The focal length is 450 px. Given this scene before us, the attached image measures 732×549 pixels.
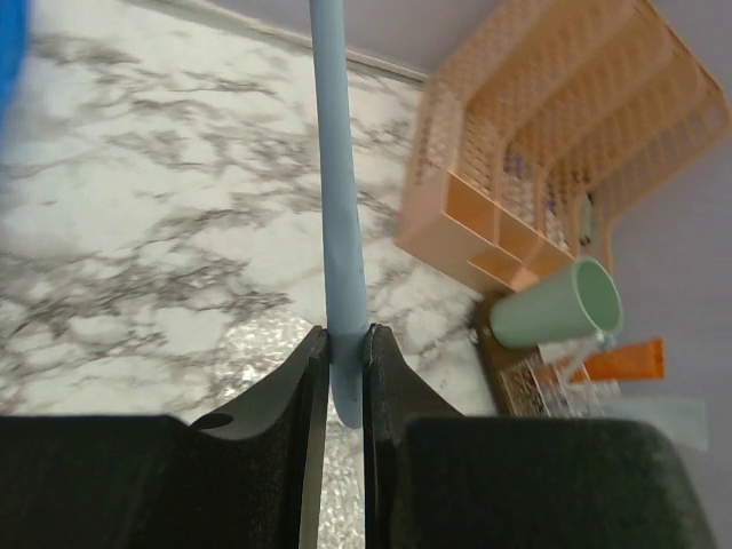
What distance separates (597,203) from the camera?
73.2 centimetres

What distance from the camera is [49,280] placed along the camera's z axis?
0.331 meters

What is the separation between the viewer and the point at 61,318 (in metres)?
0.327

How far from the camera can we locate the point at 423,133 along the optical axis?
2.012 ft

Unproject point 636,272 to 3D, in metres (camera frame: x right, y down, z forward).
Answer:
(0.445, -0.013, 0.744)

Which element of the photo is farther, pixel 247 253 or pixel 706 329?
pixel 706 329

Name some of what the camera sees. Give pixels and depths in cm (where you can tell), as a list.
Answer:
- orange tube (626, 360): 47.5 cm
- clear cup (543, 383)

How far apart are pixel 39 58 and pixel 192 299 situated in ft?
0.800

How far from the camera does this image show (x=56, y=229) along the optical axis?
0.344 metres

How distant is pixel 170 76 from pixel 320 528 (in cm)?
45.3

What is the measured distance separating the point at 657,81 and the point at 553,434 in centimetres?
76.7

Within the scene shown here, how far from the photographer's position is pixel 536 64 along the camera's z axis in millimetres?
643

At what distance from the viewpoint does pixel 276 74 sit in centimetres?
53.1

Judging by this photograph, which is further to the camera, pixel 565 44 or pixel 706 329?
pixel 706 329

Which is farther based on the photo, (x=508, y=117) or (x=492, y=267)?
(x=508, y=117)

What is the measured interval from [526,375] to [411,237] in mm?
213

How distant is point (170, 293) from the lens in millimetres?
378

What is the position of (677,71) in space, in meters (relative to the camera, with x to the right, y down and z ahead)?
(0.421, -0.286, 0.607)
